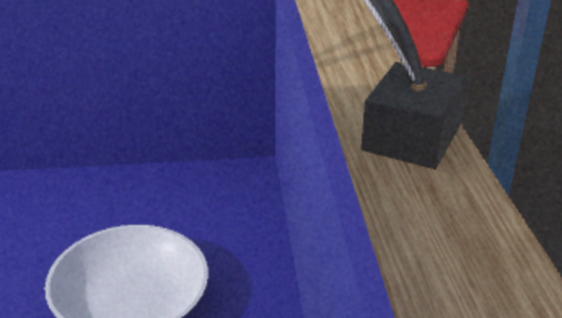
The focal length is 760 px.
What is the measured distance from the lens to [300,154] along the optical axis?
0.508 m

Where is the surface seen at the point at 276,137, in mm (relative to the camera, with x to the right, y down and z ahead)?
(-5, -19, 689)

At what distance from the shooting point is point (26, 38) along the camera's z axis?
614 mm

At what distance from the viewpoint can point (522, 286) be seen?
0.576m

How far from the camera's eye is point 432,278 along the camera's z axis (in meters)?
0.581

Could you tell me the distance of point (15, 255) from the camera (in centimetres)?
59.0

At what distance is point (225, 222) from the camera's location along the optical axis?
627 millimetres

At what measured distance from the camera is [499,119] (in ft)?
6.569

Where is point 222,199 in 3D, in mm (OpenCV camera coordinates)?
(-51, 35, 652)

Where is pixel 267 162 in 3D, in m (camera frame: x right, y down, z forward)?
(-0.013, 0.003, 0.700)

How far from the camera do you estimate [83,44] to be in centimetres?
62.3

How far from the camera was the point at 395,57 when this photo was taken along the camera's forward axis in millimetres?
880
